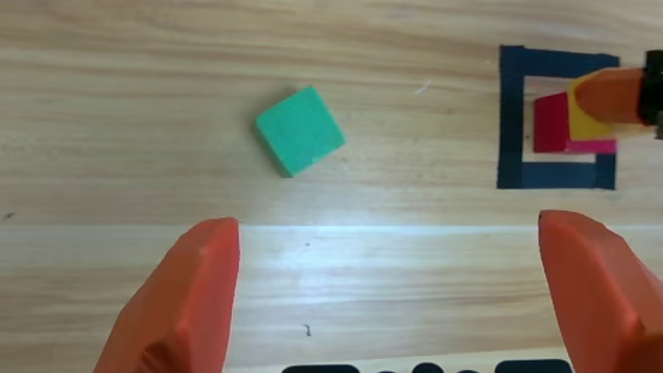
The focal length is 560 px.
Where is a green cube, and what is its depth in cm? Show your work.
Pixel: (298, 130)
Opposite edges: (266, 151), (329, 112)
Size in the image = √((329 - 266)² + (151 - 112)²) = 74 px
Physical size ≈ 4.4 cm
Depth = focal length · physical size / size in the image = 560 · 4.4 / 74 = 33.3 cm
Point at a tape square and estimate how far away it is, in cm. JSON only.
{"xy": [513, 130], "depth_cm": 40.3}
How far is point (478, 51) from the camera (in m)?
0.39
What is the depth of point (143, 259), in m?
0.34
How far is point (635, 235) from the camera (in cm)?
43.3
